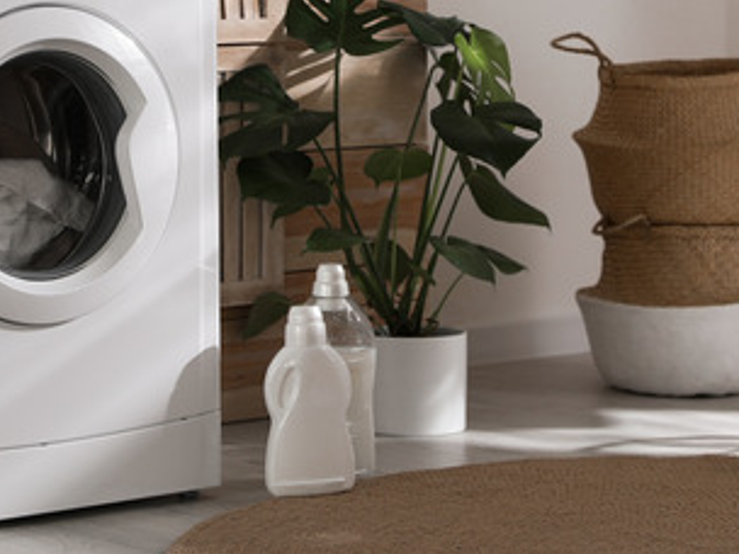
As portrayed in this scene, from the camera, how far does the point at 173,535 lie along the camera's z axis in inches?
117

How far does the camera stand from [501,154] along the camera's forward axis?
3661 mm

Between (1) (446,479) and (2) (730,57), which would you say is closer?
(1) (446,479)

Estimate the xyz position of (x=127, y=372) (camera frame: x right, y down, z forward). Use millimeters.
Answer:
(-312, 124, 3097)

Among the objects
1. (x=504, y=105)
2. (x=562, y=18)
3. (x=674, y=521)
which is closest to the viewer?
(x=674, y=521)

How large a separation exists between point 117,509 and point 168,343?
0.74 feet

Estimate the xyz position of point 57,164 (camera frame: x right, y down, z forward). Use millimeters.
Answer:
(-399, -144, 3055)

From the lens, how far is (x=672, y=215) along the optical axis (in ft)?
13.2

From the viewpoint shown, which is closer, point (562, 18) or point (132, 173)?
point (132, 173)

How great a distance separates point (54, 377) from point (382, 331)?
2.79ft

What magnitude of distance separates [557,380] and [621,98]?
51 centimetres

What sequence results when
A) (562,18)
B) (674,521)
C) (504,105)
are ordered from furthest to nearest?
(562,18) > (504,105) > (674,521)

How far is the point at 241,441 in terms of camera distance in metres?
3.67

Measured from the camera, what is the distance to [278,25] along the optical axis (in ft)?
12.4

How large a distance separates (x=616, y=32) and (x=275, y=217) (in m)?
1.15

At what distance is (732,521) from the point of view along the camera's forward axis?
2.98m

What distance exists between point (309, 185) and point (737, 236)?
84 cm

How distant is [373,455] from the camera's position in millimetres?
3268

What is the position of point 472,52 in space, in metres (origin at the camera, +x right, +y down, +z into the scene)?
(0.16, -0.35, 3.74)

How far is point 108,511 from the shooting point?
3.13 meters

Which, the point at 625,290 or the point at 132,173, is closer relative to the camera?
the point at 132,173

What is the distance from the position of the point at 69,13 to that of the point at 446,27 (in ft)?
2.98

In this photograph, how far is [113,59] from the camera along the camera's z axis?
3006mm
